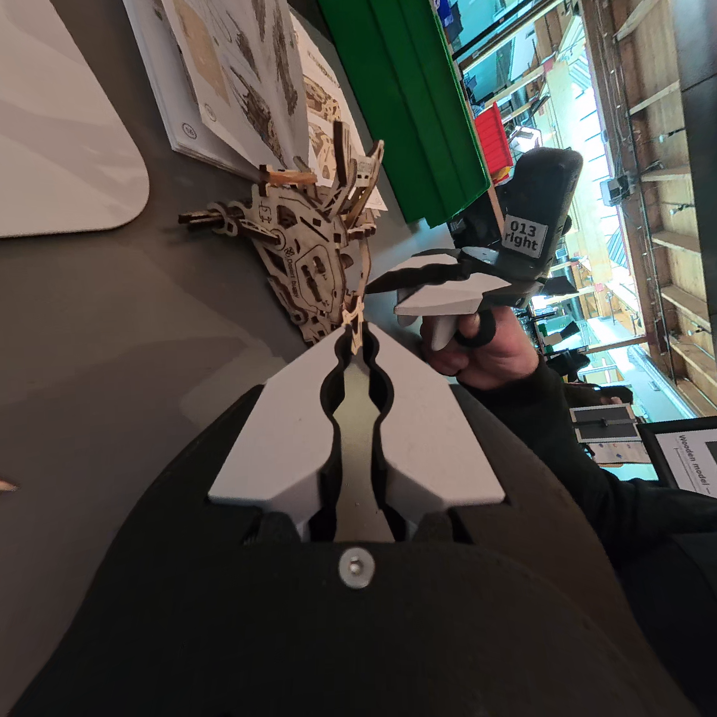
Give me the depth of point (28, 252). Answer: around 8.5 centimeters
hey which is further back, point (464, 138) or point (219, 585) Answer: point (464, 138)
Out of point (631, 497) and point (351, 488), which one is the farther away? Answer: point (631, 497)
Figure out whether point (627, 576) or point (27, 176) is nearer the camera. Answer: point (27, 176)
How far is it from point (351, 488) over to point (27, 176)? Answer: around 17.9 centimeters
